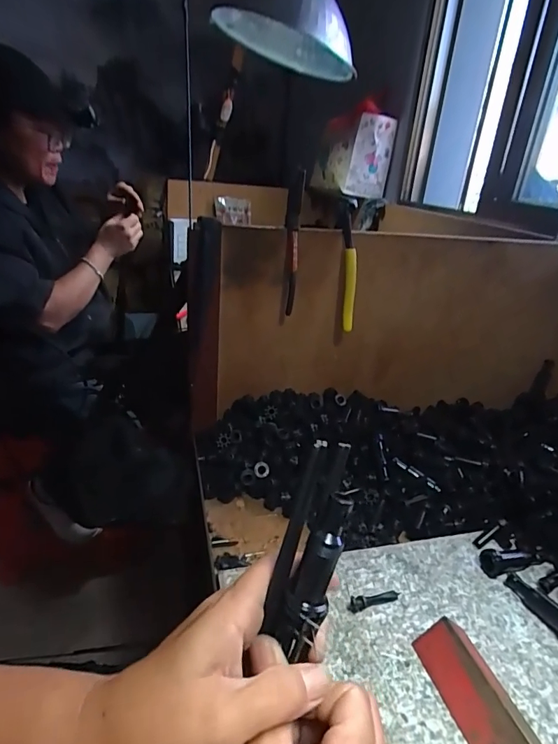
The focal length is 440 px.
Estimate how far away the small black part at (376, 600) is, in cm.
38.7
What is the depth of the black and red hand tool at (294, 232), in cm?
52.5
